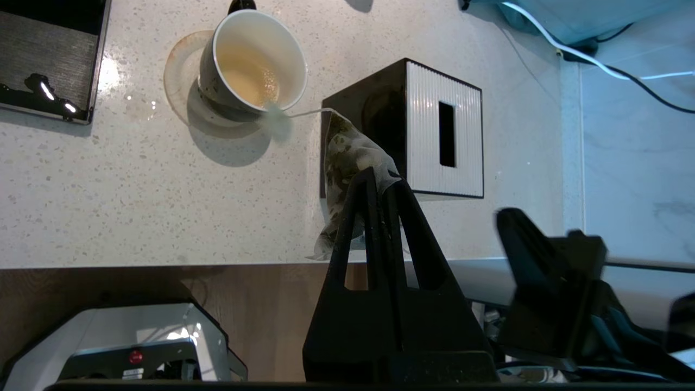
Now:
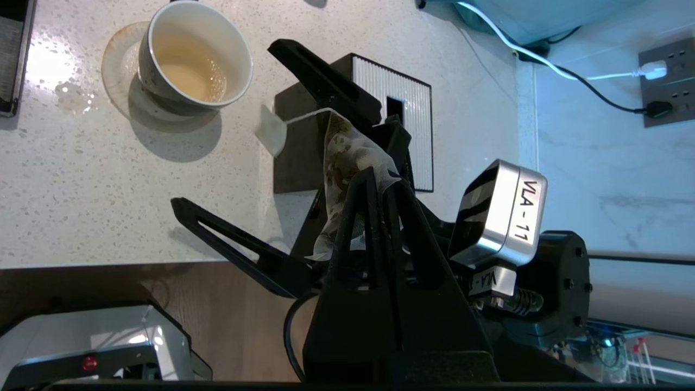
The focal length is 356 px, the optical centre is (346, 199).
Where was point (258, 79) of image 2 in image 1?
[307, 85]
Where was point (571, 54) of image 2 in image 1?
[622, 53]
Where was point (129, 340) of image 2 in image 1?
[171, 336]
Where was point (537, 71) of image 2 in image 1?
[583, 71]
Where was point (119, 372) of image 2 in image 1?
[161, 367]
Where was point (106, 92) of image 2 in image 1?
[168, 100]
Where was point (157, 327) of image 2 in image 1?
[197, 324]
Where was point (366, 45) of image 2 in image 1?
[410, 48]
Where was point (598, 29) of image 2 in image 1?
[653, 25]
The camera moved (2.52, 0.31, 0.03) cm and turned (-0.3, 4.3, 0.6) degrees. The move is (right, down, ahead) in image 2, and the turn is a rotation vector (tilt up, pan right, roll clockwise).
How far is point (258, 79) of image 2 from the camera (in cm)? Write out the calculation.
Same point in image 1: (307, 85)
Lens distortion: small
Without the rotation = (307, 85) rotated by (0.3, -4.3, -0.6) degrees = (278, 82)
Disparity in x = 278 - 258 = 20 px
Pixels from centre = 278 - 346 = -68 px
Depth = (focal length · move right - pixels from centre · move ahead) / disparity = (356 · 2.52 - (-68) · 0.03) / 20 = (897.12 - (-2.04)) / 20 = 899.16 / 20 = 45.0 cm
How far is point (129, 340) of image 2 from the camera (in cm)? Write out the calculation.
Same point in image 1: (171, 336)
Lens distortion: small
Without the rotation = (171, 336) rotated by (0.3, -4.3, -0.6) degrees = (138, 341)
Disparity in x = 138 - 129 = 9 px, too small to triangulate
Depth by eye ≈ 88.5 cm
